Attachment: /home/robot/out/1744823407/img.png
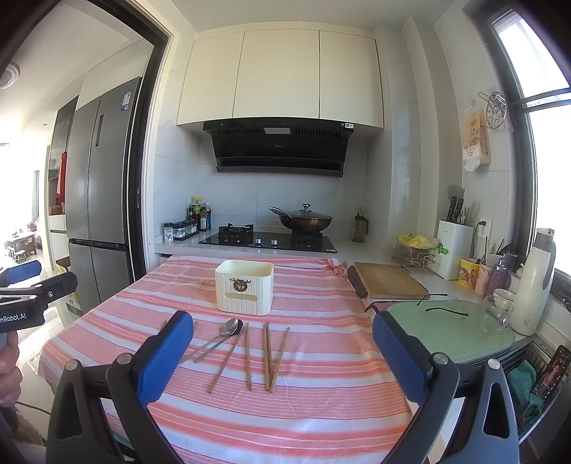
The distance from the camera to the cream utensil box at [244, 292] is 60.1 cm.
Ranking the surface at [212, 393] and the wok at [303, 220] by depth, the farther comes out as the wok at [303, 220].
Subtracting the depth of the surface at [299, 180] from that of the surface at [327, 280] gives -63.1 cm.
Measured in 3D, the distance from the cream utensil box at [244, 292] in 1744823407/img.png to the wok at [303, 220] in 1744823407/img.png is 67.1 cm.
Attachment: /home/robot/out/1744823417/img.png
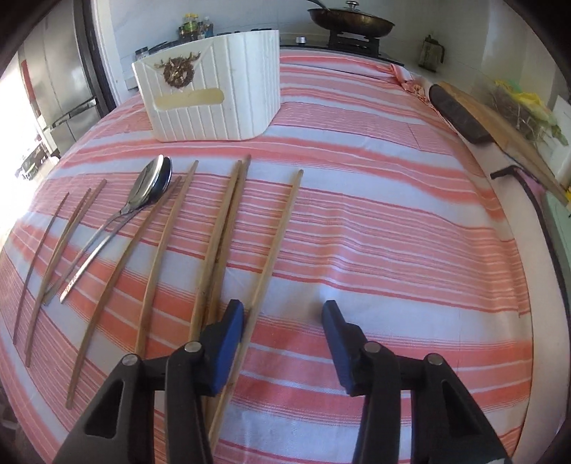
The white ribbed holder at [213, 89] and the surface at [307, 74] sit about 34.5 cm from each other.
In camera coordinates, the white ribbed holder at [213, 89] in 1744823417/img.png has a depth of 17.1 cm.
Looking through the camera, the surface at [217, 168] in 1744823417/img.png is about 19.7 cm away.
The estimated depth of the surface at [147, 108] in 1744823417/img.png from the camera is 19.5 cm.
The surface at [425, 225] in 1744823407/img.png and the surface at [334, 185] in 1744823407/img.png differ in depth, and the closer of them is the surface at [425, 225] in 1744823407/img.png.
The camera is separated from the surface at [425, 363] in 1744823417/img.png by 6.2 cm.
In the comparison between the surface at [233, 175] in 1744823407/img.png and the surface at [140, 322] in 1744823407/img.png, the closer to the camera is the surface at [140, 322] in 1744823407/img.png.
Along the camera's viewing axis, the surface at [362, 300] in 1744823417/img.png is 12.7 cm out.
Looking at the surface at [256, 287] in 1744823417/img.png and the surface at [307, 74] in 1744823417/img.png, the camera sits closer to the surface at [256, 287] in 1744823417/img.png.
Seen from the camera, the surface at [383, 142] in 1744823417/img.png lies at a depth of 21.8 cm.
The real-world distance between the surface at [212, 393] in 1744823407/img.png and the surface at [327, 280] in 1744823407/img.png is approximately 66.6 cm.
